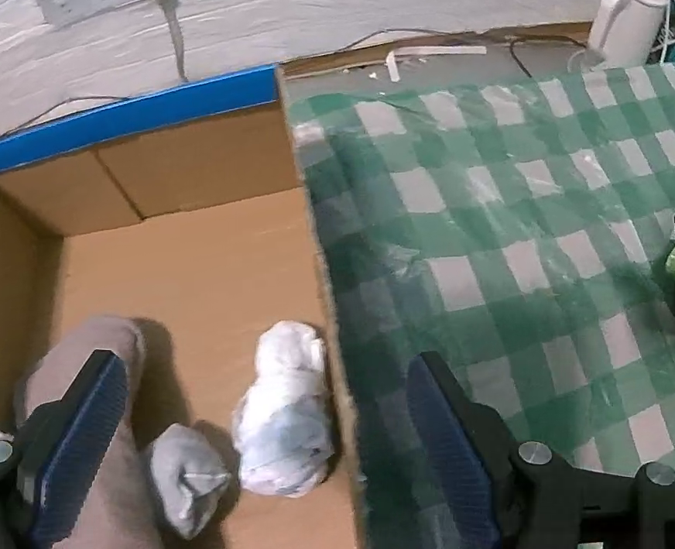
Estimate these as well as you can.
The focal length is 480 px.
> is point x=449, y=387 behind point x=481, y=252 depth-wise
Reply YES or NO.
NO
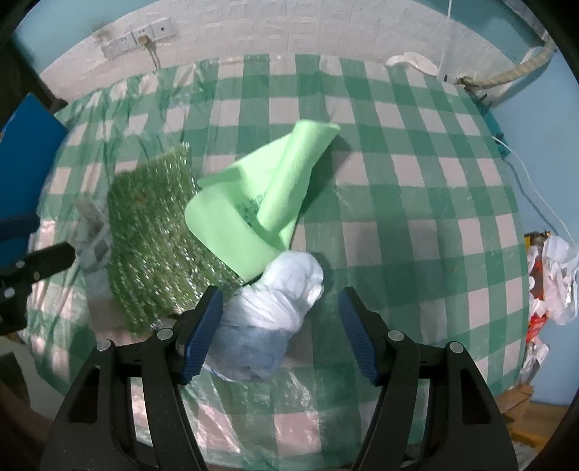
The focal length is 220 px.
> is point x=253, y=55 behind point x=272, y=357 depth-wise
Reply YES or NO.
YES
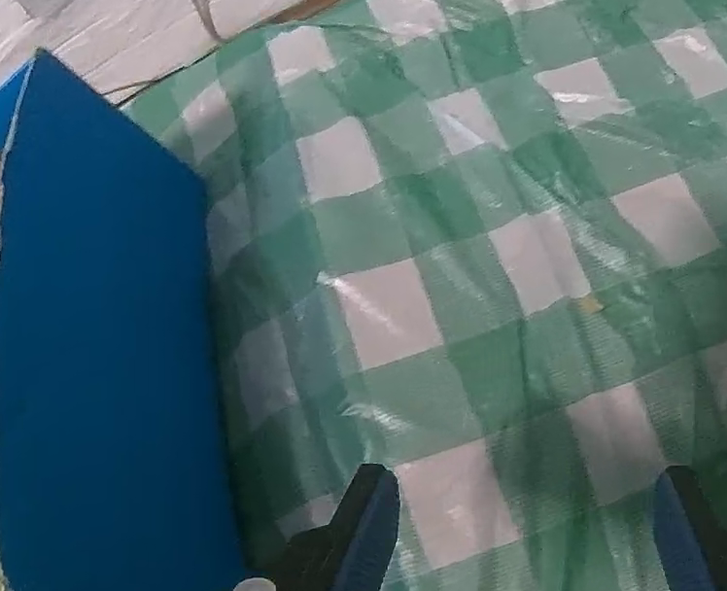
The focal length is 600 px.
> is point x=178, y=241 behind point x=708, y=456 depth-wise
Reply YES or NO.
YES
